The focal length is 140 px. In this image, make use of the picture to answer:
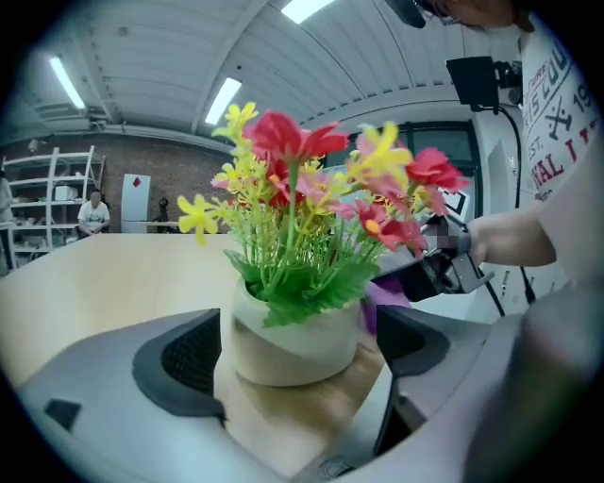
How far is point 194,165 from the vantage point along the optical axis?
8.928 feet

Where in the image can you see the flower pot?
(282, 330)

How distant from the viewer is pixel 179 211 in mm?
2672

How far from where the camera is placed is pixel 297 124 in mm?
2475

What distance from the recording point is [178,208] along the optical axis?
265.1cm

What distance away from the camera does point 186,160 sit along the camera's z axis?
8.374 ft
